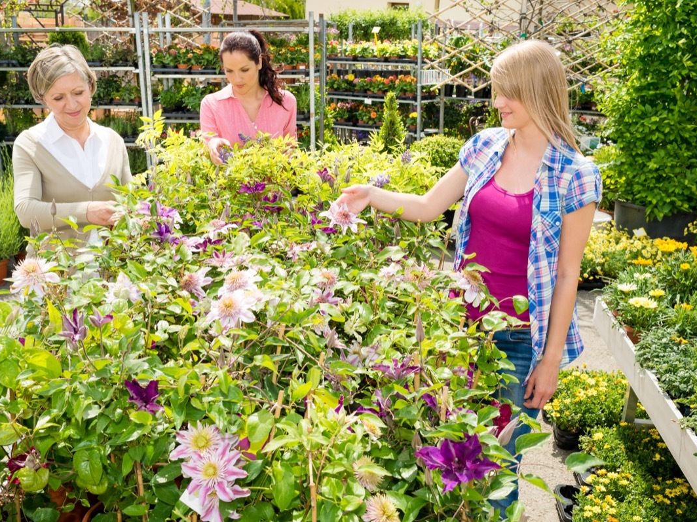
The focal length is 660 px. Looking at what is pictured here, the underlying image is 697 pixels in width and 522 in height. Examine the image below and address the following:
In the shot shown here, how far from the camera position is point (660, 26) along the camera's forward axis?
17.3ft

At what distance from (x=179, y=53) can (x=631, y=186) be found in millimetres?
5059

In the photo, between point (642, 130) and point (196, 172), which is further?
point (642, 130)

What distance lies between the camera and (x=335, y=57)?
1055 centimetres

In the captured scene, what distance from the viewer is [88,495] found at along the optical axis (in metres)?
1.16

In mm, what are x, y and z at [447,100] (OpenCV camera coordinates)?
(1611, -2612, 10819)

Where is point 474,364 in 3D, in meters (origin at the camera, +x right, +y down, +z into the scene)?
(0.24, 0.20, 1.27)

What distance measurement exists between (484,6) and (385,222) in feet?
25.8

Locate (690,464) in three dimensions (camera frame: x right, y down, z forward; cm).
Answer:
(113, 67, 222)

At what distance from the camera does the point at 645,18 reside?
535 cm

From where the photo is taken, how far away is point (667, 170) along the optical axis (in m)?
5.44

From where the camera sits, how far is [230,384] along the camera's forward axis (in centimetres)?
99

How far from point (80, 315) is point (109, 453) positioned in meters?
0.23

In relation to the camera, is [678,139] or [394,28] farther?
[394,28]

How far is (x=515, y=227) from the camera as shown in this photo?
197 centimetres

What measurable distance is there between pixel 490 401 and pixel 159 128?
146 centimetres

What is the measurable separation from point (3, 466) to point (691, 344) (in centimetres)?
259

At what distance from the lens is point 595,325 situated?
3.53 meters

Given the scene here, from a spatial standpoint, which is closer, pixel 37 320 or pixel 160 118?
pixel 37 320

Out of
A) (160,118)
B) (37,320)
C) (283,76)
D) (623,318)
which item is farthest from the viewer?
(283,76)

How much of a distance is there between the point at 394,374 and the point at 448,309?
0.72ft

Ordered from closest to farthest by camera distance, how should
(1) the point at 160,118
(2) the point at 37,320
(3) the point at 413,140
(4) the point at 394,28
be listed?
(2) the point at 37,320 → (1) the point at 160,118 → (3) the point at 413,140 → (4) the point at 394,28

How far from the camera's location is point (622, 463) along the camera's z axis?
9.20 ft
